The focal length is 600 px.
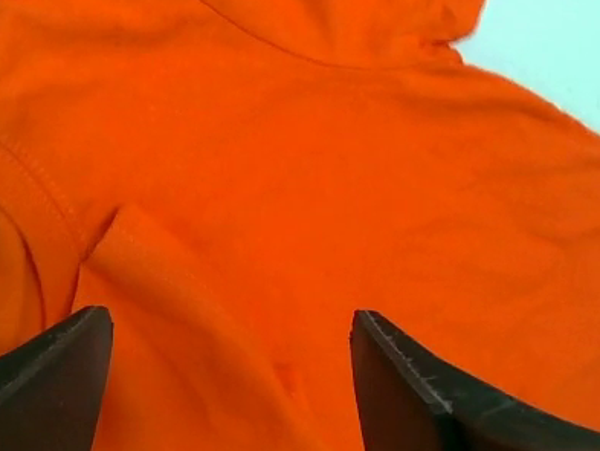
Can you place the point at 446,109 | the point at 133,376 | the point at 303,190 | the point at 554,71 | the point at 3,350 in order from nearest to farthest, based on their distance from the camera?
1. the point at 3,350
2. the point at 133,376
3. the point at 303,190
4. the point at 446,109
5. the point at 554,71

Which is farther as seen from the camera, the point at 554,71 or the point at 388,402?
the point at 554,71

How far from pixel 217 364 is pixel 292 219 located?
7.9 cm

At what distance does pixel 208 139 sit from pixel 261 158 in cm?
2.8

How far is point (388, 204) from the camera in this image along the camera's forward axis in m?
0.323

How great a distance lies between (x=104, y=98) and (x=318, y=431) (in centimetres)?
18.8

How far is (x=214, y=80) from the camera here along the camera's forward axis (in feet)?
0.894

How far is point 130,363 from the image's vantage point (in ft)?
0.836

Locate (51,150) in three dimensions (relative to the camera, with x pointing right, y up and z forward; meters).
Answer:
(-0.101, 0.030, 0.236)

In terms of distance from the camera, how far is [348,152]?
1.018 ft

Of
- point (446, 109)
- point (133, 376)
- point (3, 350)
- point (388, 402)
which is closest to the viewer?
point (388, 402)

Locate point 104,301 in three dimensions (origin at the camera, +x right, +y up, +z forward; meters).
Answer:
(-0.084, -0.033, 0.249)

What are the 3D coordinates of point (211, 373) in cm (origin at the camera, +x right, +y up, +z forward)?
(-4.0, -6.7, 26.7)

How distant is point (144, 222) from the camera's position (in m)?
0.257

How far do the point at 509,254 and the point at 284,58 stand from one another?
0.181 meters

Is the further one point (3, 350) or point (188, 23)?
point (188, 23)

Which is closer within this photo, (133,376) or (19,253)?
(19,253)

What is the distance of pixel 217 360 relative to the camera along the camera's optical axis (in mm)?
266

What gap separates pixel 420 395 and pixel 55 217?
191 mm

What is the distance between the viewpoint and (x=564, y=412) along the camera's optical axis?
39.1 cm

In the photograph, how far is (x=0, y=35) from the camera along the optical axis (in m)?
0.223

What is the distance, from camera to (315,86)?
29.9cm

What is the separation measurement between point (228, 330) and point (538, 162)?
0.223 meters
